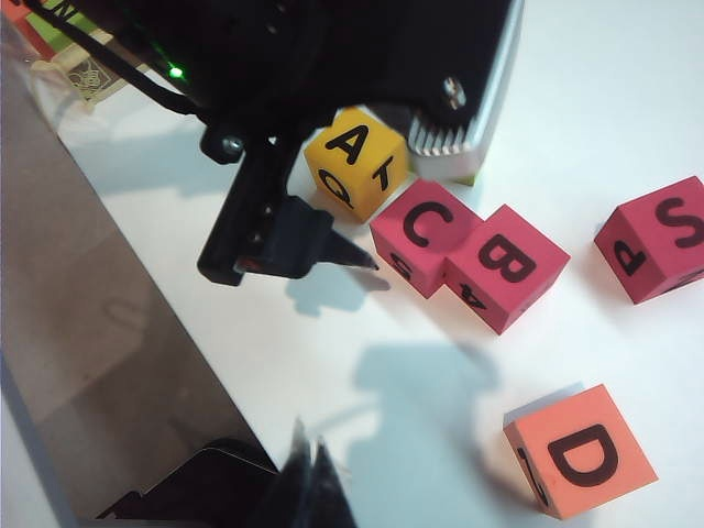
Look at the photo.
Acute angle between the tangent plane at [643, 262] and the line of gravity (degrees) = 1
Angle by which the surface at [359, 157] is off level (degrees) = 1
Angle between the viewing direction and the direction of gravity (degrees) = 23
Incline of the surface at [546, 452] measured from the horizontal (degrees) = 2
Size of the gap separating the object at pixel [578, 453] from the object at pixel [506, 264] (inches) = 2
